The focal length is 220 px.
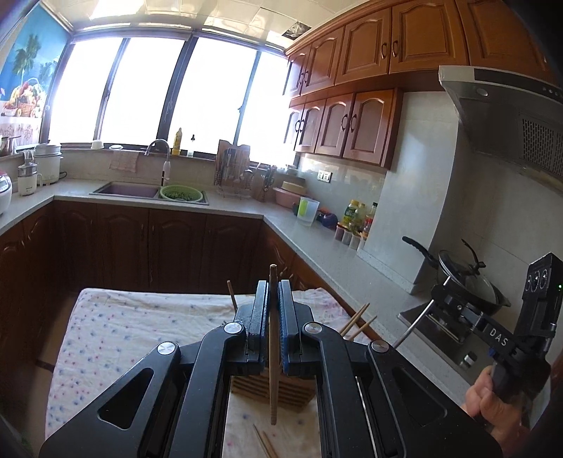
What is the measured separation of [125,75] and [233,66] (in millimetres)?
1023

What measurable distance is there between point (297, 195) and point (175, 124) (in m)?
1.227

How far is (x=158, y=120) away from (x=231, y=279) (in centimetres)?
148.2

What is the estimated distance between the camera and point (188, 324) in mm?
462

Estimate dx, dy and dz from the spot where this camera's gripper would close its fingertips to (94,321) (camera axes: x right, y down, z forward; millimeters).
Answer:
(-414, 175, 221)

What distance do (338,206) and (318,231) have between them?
14.44 inches

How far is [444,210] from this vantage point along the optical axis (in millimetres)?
645

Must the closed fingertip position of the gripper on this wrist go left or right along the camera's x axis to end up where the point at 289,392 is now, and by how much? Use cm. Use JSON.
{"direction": "right", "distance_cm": 3.1}

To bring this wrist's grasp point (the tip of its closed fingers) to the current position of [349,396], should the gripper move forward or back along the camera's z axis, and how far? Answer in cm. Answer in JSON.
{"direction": "back", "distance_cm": 8.7}

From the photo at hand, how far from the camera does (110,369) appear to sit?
26.6 cm

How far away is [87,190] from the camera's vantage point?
104.6 cm

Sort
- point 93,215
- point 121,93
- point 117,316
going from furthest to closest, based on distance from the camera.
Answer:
point 121,93, point 93,215, point 117,316

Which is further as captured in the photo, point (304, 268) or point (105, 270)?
point (105, 270)

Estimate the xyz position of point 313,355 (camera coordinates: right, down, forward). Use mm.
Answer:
(15, 44, 67)

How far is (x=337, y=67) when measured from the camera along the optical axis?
0.980 meters

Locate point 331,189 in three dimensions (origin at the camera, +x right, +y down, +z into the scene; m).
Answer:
(0.478, -0.336, 1.654)

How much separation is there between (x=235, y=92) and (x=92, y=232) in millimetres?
1643

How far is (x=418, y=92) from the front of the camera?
2.230ft

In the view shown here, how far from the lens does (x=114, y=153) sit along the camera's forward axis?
1.322 metres

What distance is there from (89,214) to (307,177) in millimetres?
1809

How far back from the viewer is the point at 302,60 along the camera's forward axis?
4.473ft

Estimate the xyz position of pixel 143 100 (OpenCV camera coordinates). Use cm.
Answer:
(-111.8, -115.0, 140.8)

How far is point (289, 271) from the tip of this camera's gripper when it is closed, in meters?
0.939

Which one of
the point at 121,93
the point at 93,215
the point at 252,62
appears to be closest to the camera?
the point at 93,215

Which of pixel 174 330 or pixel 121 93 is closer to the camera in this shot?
pixel 174 330

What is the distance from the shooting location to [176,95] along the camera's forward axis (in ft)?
4.914

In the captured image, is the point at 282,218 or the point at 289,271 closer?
the point at 289,271
